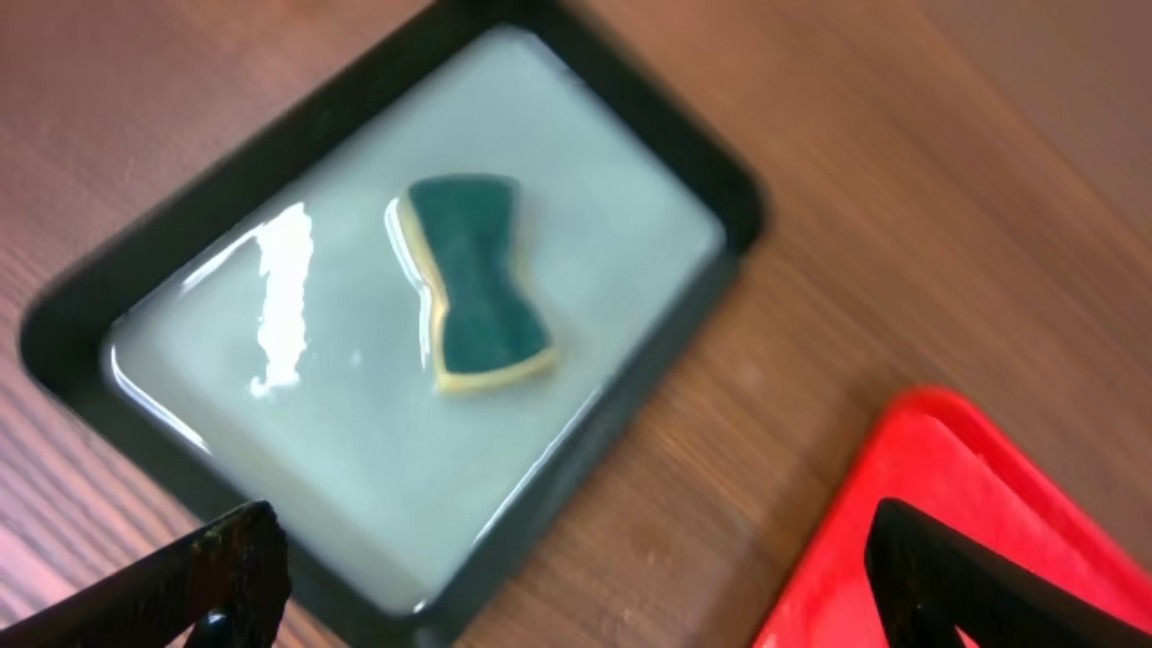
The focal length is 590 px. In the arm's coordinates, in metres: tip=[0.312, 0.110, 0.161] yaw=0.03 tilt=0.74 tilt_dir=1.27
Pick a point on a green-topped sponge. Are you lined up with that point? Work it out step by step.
Green-topped sponge: pixel (486, 339)
Spot straight below the gripper: (463, 491)
Gap right in the image ~ 0.004 m
Gap up in the image ~ 0.062 m
Image right, in the arm's axes = (cos(yaw), sin(yaw)) = (cos(0.03), sin(0.03)) = (1.000, 0.030)
Image up, in the arm's axes = (-sin(yaw), cos(yaw)) = (-0.030, 1.000)
Move = gap right * image right + gap up * image up = 0.004 * (1.000, 0.030) + 0.062 * (-0.030, 1.000) = (0.002, 0.062) m
Goal = tip + move = (0.312, 0.110) + (0.002, 0.062) = (0.314, 0.172) m
Distance to move = sqrt(0.002**2 + 0.062**2) = 0.062 m
Lined up (within 0.02 m)? 0.062 >= 0.02, so no
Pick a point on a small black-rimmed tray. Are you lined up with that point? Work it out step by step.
Small black-rimmed tray: pixel (321, 377)
Spot straight below the gripper: (463, 491)
Gap right in the image ~ -0.063 m
Gap up in the image ~ 0.047 m
Image right, in the arm's axes = (cos(yaw), sin(yaw)) = (cos(0.03), sin(0.03)) = (1.000, 0.030)
Image up, in the arm's axes = (-sin(yaw), cos(yaw)) = (-0.030, 1.000)
Move = gap right * image right + gap up * image up = -0.063 * (1.000, 0.030) + 0.047 * (-0.030, 1.000) = (-0.064, 0.045) m
Goal = tip + move = (0.312, 0.110) + (-0.064, 0.045) = (0.248, 0.155) m
Distance to move = sqrt((-0.064)**2 + 0.045**2) = 0.078 m
Lined up (within 0.02 m)? 0.078 >= 0.02, so no
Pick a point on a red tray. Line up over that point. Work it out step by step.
Red tray: pixel (942, 461)
Spot straight below the gripper: (463, 491)
Gap right in the image ~ 0.272 m
Gap up in the image ~ 0.014 m
Image right, in the arm's axes = (cos(yaw), sin(yaw)) = (cos(0.03), sin(0.03)) = (1.000, 0.030)
Image up, in the arm's axes = (-sin(yaw), cos(yaw)) = (-0.030, 1.000)
Move = gap right * image right + gap up * image up = 0.272 * (1.000, 0.030) + 0.014 * (-0.030, 1.000) = (0.272, 0.022) m
Goal = tip + move = (0.312, 0.110) + (0.272, 0.022) = (0.584, 0.132) m
Distance to move = sqrt(0.272**2 + 0.022**2) = 0.273 m
Lined up to begin with (within 0.02 m)? 0.273 >= 0.02, so no
